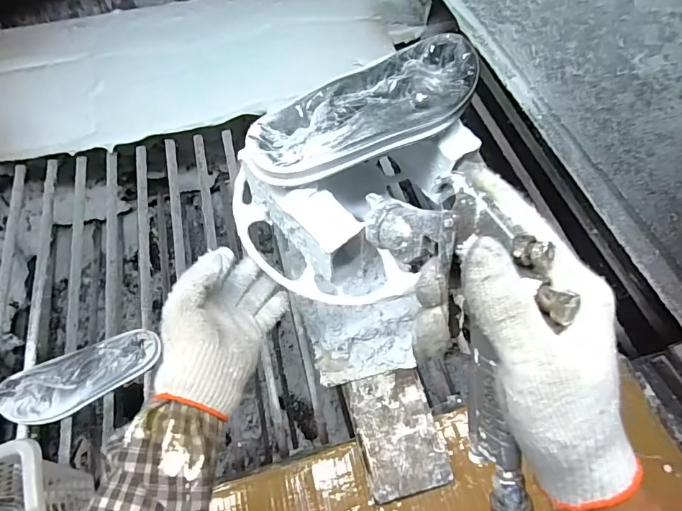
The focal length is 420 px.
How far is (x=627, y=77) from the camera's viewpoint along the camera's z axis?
21.70 inches

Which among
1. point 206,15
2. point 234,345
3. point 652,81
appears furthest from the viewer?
point 206,15

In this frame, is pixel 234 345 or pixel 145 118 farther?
pixel 145 118

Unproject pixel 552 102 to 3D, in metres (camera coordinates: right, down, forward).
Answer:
(0.346, -0.251, 0.690)

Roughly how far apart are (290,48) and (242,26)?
0.134 metres

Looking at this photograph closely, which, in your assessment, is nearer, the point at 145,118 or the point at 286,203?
the point at 286,203

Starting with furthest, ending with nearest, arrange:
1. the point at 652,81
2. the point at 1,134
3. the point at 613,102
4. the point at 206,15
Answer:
the point at 206,15 → the point at 1,134 → the point at 613,102 → the point at 652,81

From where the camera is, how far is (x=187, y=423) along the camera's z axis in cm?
33.6

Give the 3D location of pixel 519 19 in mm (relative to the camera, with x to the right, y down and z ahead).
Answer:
(307, -405, 722)

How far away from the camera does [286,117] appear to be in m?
0.380

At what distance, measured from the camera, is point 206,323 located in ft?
1.206

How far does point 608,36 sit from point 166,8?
103.7cm

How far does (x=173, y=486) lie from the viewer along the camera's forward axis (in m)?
0.318

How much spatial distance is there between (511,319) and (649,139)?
0.503 meters

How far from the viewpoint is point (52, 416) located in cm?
65.3

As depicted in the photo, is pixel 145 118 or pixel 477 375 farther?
pixel 145 118

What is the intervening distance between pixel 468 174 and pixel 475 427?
0.146m

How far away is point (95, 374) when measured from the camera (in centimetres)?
67.2

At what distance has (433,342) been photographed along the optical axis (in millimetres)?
240

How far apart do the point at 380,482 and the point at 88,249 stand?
1.099 m

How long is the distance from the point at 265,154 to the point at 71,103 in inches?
33.45

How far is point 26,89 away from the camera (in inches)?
38.27

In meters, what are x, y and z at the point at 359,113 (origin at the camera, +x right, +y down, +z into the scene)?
(0.017, -0.131, 0.389)
